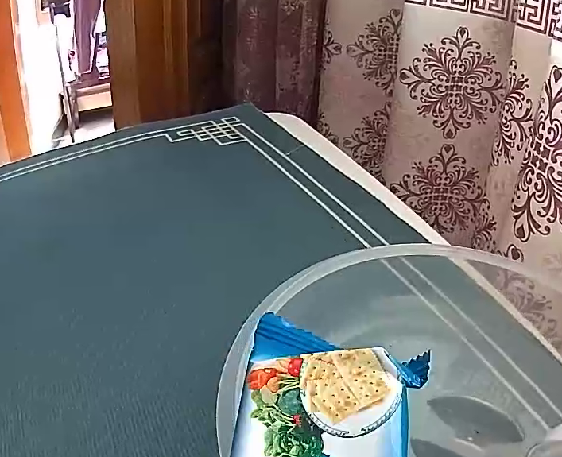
[INFO] the surface at (x=165, y=111) distance to camera: 70 cm.
[INFO] the surface at (x=337, y=98) depth from viewpoint: 78 cm.
[INFO] the surface at (x=138, y=440) camera depth: 20 cm.
